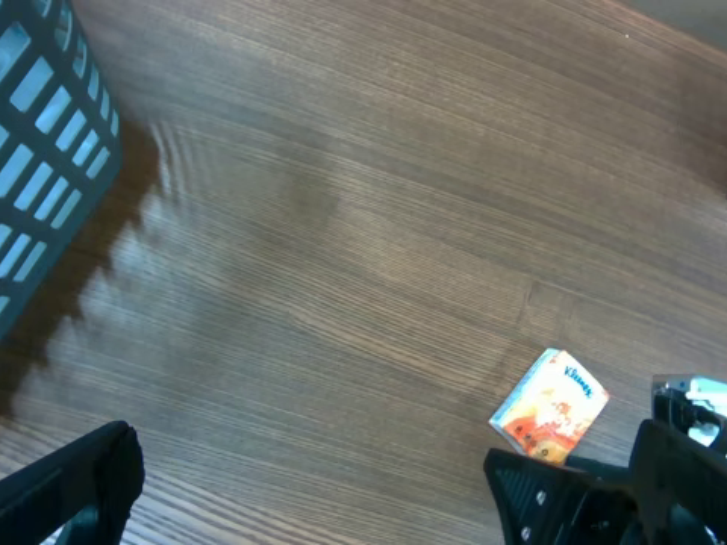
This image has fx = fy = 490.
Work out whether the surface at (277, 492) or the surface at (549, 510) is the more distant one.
The surface at (277, 492)
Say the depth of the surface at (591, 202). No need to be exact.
40 cm
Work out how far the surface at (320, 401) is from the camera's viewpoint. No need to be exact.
34 cm
